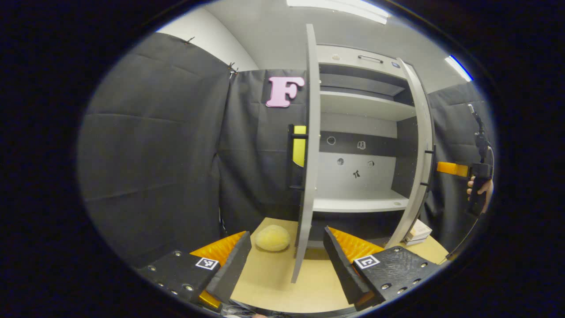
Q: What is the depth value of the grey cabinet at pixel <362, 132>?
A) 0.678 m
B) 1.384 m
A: A) 0.678 m
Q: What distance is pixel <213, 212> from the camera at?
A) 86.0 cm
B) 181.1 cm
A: A) 86.0 cm
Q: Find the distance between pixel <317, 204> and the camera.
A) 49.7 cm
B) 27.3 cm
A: A) 49.7 cm
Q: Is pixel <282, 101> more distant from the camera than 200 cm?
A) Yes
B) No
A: B) No
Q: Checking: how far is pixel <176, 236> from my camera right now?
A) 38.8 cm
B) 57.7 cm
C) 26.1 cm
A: B) 57.7 cm
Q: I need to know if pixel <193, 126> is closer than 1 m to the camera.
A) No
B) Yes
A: B) Yes
